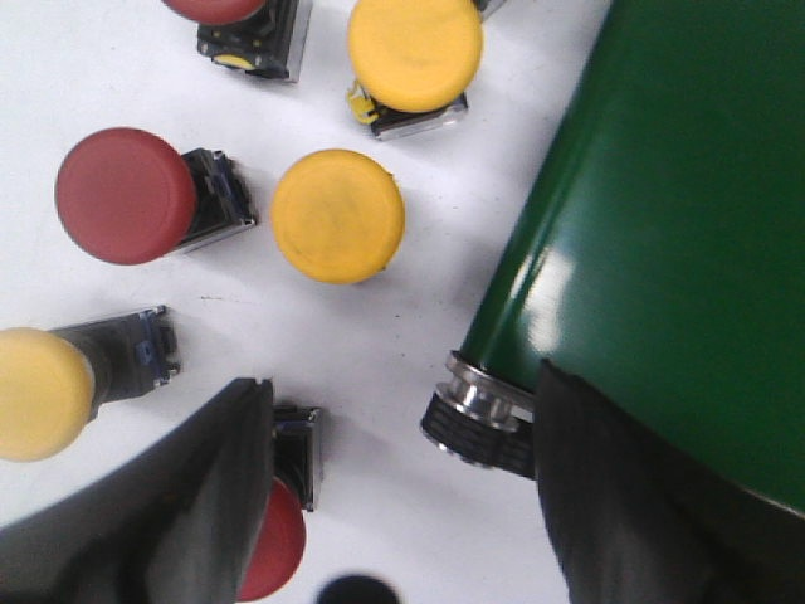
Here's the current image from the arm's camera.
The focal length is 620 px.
Input: If the image were flipped only top to bottom, which side of the red button seen at (123, 185) would the yellow mushroom-head push button seen at (415, 49) be on, right or left?
Options: right | left
Output: right
Input: If a printer prints this photo starting from its top edge, which of the red button seen at (123, 185) or the yellow mushroom-head push button seen at (415, 49) gets printed first?
Options: the red button | the yellow mushroom-head push button
Output: the yellow mushroom-head push button
Input: If the camera turned away from the red button seen at (123, 185) by mistake, from which edge of the view would the red button seen at (123, 185) leave, left or right?
Options: right | left
Output: left
